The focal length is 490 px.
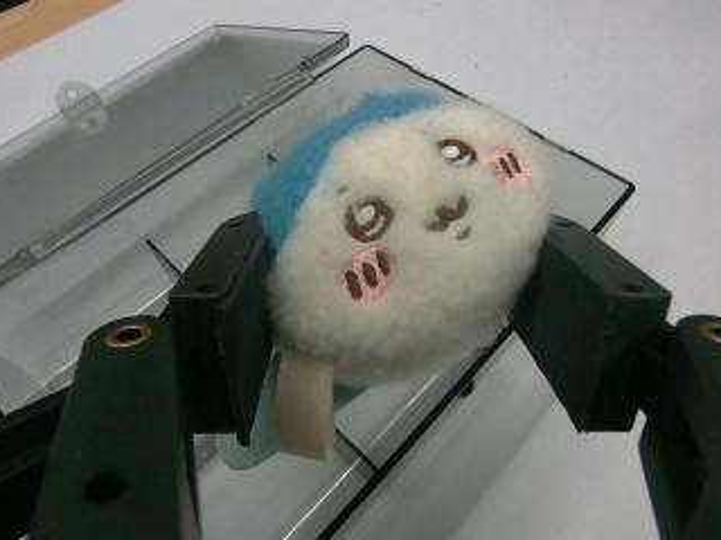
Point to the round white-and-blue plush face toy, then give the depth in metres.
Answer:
[406,230], 0.075 metres

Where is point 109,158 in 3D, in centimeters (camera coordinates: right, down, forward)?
(-12.4, -5.5, 23.9)

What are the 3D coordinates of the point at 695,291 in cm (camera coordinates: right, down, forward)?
(12.9, 0.8, 18.8)

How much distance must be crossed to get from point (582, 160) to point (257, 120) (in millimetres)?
119

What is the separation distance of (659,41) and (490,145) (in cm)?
26.7

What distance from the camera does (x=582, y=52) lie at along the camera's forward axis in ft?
0.887

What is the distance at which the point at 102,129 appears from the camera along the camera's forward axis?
25.1cm

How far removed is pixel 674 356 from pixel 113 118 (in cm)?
27.3

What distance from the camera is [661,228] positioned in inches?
8.03

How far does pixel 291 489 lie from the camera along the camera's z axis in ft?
0.500

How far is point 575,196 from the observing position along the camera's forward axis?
176mm

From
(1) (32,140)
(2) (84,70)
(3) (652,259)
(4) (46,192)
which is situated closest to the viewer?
(3) (652,259)

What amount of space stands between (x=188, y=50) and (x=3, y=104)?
0.350 ft

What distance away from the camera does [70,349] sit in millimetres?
180

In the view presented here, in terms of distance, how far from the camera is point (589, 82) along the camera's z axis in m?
0.257

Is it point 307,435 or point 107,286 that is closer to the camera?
point 307,435

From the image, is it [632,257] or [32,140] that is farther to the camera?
[32,140]

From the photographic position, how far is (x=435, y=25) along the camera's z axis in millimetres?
291
